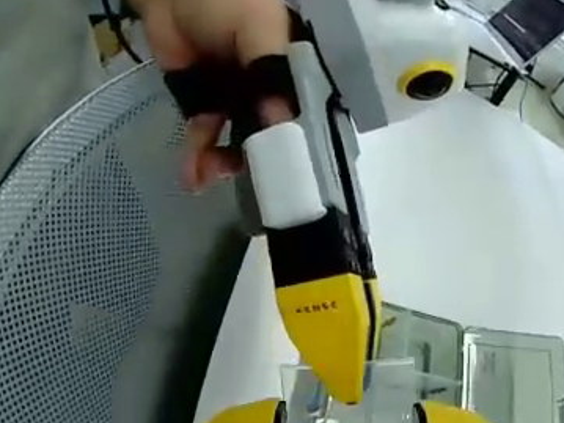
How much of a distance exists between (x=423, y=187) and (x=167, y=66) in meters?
0.360

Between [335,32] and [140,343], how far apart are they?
0.238 metres

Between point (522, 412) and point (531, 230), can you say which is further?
point (531, 230)

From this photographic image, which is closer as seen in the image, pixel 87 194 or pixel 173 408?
pixel 87 194

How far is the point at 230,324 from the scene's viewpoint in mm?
263

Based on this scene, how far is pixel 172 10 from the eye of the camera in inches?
5.25

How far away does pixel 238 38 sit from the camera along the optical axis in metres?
0.125

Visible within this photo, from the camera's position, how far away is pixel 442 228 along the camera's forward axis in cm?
37.3

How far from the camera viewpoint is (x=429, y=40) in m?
0.109

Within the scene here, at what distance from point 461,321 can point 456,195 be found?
192mm

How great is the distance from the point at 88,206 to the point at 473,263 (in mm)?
397

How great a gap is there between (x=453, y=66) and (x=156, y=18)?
0.465ft

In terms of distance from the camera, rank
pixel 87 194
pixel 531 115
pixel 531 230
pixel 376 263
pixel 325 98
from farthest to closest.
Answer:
1. pixel 531 115
2. pixel 531 230
3. pixel 376 263
4. pixel 87 194
5. pixel 325 98

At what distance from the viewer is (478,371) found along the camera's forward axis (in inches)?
8.89

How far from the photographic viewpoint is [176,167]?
25.3 centimetres

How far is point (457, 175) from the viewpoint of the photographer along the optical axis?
448 mm

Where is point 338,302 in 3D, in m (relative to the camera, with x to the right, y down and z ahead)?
(0.017, 0.028, 0.100)

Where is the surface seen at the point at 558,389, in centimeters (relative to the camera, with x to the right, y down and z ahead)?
(24.9, 15.8, 19.1)

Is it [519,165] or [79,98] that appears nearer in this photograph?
[79,98]

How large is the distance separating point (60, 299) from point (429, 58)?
232 millimetres

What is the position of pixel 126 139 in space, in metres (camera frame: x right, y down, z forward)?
(-0.106, -0.051, 0.204)

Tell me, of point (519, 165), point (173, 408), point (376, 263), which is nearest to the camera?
point (173, 408)

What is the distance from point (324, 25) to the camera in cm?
11.3
